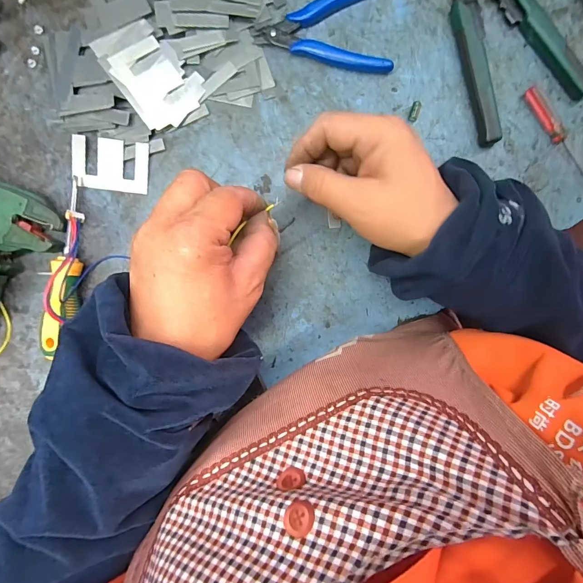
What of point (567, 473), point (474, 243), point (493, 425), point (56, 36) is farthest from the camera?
point (56, 36)

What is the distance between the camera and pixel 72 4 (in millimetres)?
328

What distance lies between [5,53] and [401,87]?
0.36 meters

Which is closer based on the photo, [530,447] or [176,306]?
[530,447]

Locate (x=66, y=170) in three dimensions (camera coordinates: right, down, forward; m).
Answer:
(-0.203, -0.111, 0.333)

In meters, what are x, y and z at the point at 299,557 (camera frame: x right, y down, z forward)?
(0.004, 0.123, 0.165)

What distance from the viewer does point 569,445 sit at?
157mm

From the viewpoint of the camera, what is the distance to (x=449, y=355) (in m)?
0.24

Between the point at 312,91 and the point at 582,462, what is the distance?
33.3 centimetres

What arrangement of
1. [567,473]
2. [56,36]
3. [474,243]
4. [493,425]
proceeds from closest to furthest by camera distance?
[567,473]
[493,425]
[474,243]
[56,36]

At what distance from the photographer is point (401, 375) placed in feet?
0.75

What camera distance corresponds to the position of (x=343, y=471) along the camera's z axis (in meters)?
0.20

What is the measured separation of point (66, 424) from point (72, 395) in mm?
19

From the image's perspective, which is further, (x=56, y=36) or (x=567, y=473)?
(x=56, y=36)

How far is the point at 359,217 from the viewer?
239 millimetres

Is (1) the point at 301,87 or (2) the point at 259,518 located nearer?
(2) the point at 259,518

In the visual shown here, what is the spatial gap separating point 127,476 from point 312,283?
0.656ft

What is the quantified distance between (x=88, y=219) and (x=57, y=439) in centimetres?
19.8

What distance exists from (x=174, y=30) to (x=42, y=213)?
0.20 m

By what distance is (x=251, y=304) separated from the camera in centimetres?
23.5

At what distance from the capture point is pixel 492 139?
1.006ft

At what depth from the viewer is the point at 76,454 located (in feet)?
0.71

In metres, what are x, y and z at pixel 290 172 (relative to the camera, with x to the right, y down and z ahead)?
(0.000, -0.087, 0.258)
